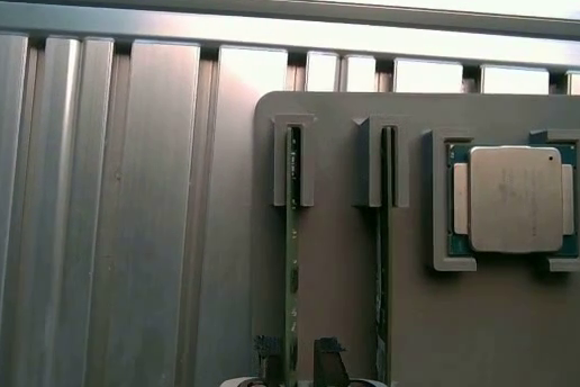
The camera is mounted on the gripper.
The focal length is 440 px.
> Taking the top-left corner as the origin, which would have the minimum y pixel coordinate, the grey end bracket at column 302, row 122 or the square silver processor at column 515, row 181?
the grey end bracket
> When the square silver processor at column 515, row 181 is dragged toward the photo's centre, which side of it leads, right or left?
left
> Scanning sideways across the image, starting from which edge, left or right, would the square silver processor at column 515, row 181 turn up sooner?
right
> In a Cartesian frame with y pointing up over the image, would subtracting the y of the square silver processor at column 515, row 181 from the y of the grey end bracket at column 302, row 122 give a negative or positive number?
positive
